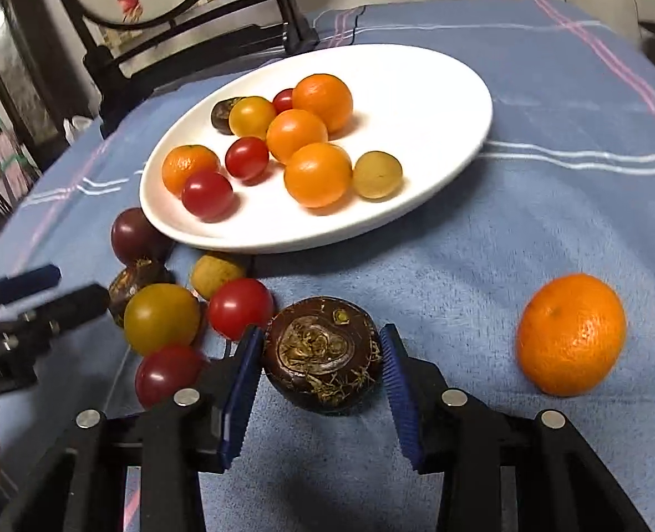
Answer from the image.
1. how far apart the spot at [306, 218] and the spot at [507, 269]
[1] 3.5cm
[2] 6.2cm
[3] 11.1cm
3
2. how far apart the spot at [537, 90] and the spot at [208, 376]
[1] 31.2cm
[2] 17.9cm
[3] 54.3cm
1
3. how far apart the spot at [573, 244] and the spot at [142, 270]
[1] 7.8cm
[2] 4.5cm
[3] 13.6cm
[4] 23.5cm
4
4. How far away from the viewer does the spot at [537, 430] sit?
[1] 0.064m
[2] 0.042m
1
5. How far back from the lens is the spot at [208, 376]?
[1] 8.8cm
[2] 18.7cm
1
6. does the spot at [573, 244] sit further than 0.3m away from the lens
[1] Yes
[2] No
2
